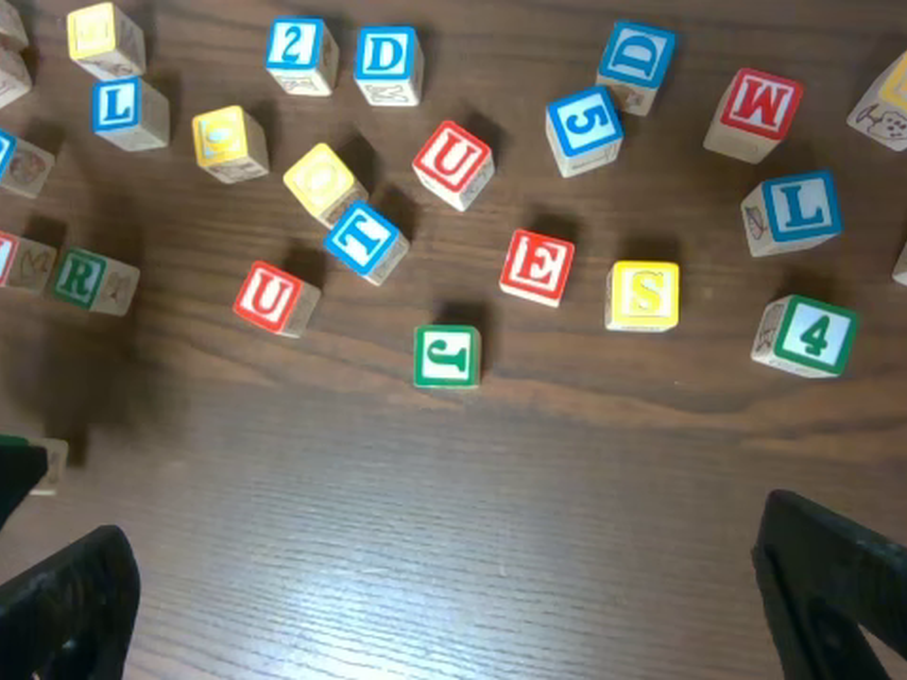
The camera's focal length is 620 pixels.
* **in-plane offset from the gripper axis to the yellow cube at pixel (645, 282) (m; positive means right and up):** [0.102, -0.025]
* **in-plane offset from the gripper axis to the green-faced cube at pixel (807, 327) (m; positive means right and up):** [0.170, -0.039]
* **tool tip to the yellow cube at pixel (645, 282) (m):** 0.227
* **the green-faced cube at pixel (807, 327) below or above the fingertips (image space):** above
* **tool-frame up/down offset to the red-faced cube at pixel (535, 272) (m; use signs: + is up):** -0.024
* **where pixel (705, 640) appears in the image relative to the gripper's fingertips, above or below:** below
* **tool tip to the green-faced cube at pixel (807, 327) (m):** 0.251
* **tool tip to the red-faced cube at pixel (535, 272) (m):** 0.220
